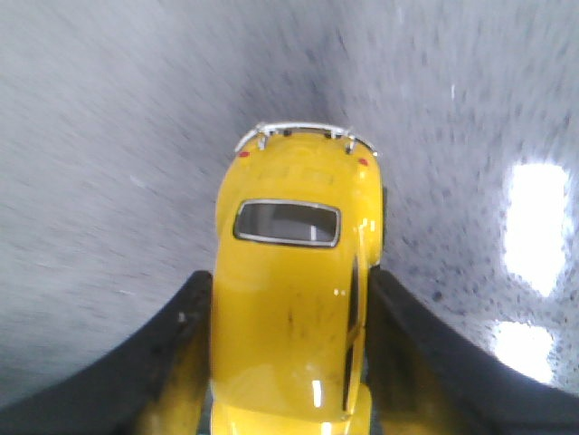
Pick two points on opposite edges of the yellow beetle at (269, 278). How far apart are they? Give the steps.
Real span ≈ 3.6 cm
Edges: (214, 276), (366, 283)
Span in pixels = √((366 - 214)² + (283 - 276)²) = 152 px
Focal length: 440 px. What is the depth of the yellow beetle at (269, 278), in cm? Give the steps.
Distance from the camera = focal length · real span / span in pixels = 440 · 3.6 / 152 = 10.4 cm
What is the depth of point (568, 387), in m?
0.190
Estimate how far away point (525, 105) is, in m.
0.186
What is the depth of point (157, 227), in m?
0.232
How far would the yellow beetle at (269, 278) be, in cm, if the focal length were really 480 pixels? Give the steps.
Distance from the camera = focal length · real span / span in pixels = 480 · 3.6 / 152 = 11.4 cm
